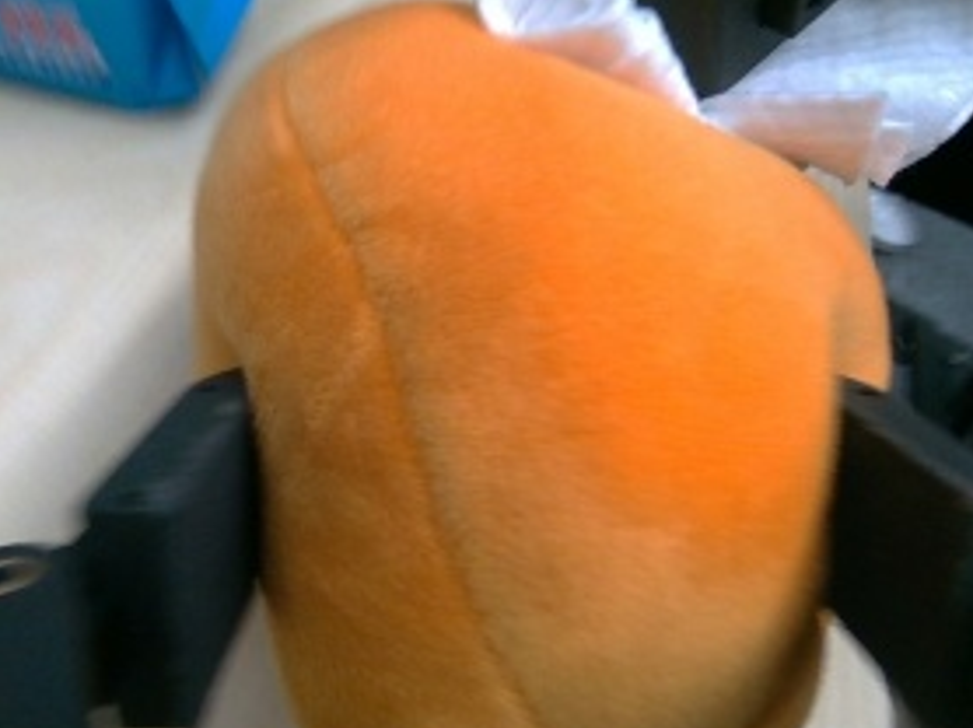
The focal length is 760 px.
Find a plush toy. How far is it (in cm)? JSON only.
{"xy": [540, 397], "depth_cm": 7.0}
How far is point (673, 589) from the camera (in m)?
0.070
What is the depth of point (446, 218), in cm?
7.4
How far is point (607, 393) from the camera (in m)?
0.071
